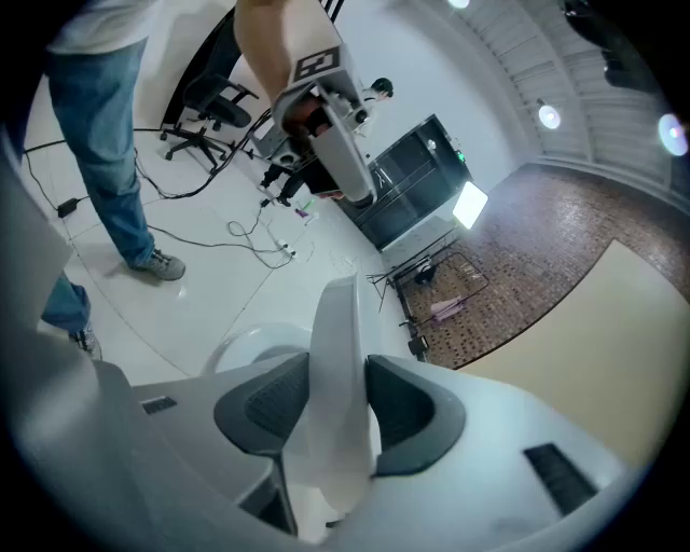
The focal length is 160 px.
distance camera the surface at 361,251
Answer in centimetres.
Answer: 300.9 cm.
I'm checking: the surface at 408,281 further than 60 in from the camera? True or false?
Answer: True.
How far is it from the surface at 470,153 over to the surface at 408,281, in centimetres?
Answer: 350.0 cm.
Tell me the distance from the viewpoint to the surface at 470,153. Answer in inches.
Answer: 107.3 in.
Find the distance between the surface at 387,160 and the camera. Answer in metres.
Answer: 3.184 m.
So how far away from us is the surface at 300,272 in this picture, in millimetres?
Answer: 1246 mm.
